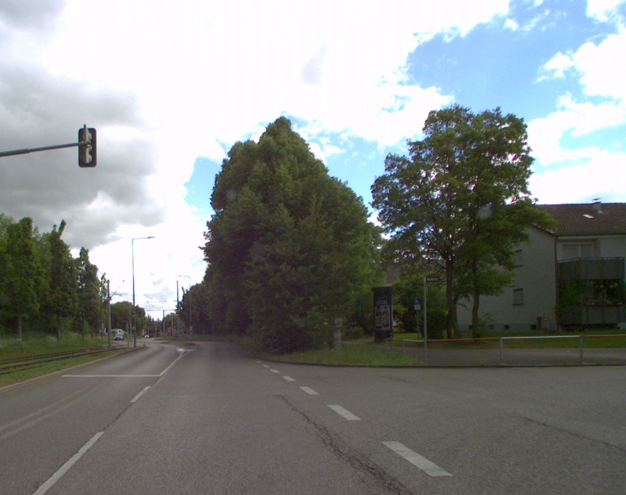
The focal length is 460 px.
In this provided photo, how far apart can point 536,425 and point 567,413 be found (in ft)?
4.95

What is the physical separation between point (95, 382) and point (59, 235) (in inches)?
1512

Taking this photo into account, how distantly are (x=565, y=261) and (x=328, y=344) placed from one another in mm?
16136

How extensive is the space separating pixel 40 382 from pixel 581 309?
30.5 m

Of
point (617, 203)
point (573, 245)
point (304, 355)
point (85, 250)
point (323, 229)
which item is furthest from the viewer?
point (85, 250)

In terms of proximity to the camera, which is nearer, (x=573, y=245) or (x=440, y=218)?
(x=440, y=218)

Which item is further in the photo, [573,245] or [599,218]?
[599,218]

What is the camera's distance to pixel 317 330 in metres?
25.7

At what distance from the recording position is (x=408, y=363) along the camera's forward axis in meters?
19.3

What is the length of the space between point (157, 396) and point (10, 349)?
91.4ft

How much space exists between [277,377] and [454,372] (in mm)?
5800

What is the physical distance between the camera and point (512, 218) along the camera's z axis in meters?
27.7

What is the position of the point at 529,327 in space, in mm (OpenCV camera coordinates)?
(14024, 5583, 35076)

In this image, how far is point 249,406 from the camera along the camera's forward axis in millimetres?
9017

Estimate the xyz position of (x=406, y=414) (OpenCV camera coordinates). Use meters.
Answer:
(1.57, 2.88, 8.36)

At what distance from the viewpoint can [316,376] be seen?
14758 millimetres

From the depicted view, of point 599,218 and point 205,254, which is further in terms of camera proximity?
point 599,218

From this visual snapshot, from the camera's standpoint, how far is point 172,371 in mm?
16460

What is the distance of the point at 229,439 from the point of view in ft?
20.4

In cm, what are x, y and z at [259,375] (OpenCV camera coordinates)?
(-186, 421, 1523)

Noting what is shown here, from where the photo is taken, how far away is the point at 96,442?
18.4 feet

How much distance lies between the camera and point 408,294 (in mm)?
51366

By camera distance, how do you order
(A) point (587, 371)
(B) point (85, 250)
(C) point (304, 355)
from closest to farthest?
(A) point (587, 371) → (C) point (304, 355) → (B) point (85, 250)
